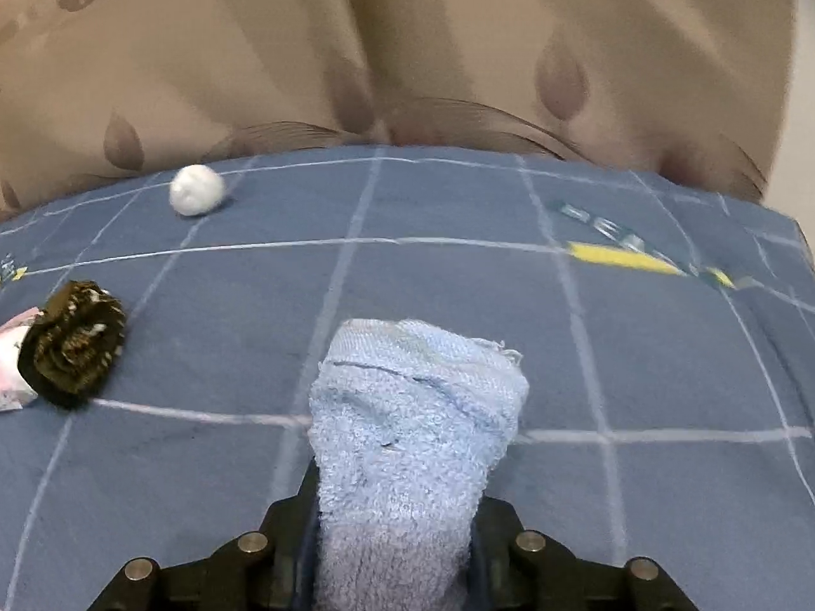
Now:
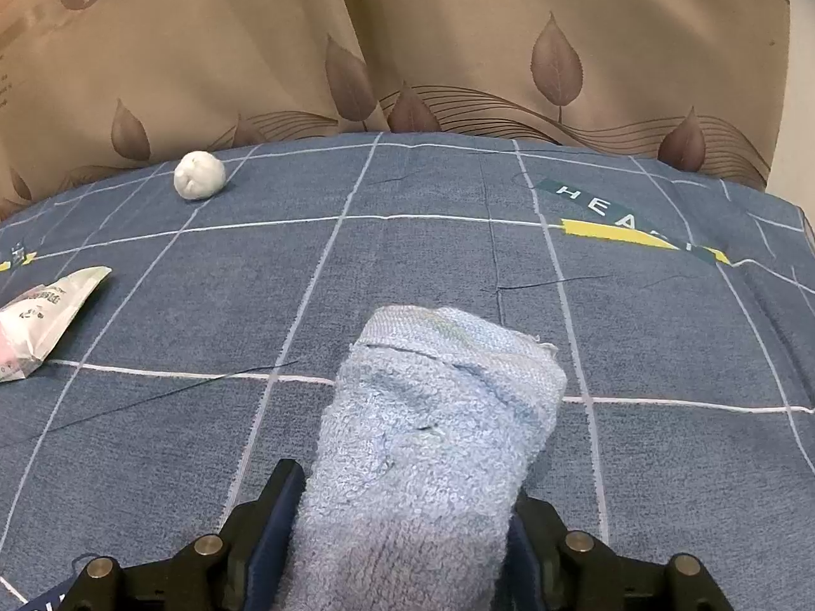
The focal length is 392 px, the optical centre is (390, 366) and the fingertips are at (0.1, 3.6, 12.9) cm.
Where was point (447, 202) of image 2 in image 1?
[455, 224]
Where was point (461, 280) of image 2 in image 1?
[476, 310]
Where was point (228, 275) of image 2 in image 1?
[233, 301]
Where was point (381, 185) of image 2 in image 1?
[387, 204]
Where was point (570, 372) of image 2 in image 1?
[583, 404]
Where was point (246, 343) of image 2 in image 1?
[257, 379]
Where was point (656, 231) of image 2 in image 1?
[661, 254]
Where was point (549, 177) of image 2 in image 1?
[556, 197]
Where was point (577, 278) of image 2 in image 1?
[585, 306]
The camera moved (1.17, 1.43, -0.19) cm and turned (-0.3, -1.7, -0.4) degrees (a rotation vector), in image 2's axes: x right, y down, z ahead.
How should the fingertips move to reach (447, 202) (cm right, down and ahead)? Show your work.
Match in image 1: (455, 224)
Lens distortion: small
Corrected for the turn = (455, 224) rotated by (0.3, 1.7, 0.4) degrees = (468, 221)
Disparity in x = 468 - 447 = 21 px
Pixels from centre = 468 - 390 = 78 px
Depth = (focal length * move right - pixels from centre * move ahead) / disparity = (392 * 1.17 - 78 * (-0.19)) / 21 = (458.64 - (-14.82)) / 21 = 473.46 / 21 = 22.5 cm
Right of the camera ~ 3.5 cm
Down from the camera ~ -10.2 cm
From the fingertips = (right, down, depth) - fingertips = (3.5, -10.2, 22.5) - (0.1, 3.6, 12.9) = (3.4, -13.8, 9.6) cm
Would closing now pinch that exact spot? no
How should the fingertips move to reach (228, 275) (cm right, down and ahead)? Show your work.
Match in image 1: (233, 301)
Lens distortion: too large to triangulate
Estimated depth ~ 20.0 cm
Right of the camera ~ -9.0 cm
Down from the camera ~ -5.1 cm
From the fingertips = (right, down, depth) - fingertips = (-9.0, -5.1, 20.0) - (0.1, 3.6, 12.9) = (-9.1, -8.7, 7.1) cm
Would closing now pinch that exact spot? no
